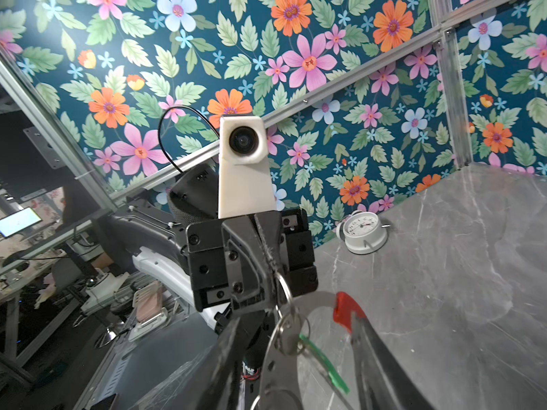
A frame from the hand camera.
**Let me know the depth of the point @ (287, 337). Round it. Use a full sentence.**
From the lens, the point @ (287, 337) is about 11 cm away.

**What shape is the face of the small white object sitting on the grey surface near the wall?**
Round

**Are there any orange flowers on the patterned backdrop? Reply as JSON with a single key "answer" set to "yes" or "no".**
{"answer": "yes"}

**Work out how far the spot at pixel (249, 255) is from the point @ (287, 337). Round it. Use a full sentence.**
The vector from the spot at pixel (249, 255) to the point @ (287, 337) has a length of 5 cm.

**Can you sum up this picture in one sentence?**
A robot gripper with a metal ring and red and green pieces between its fingers is over a grey surface, with a small white object nearby and floral-patterned panels behind.

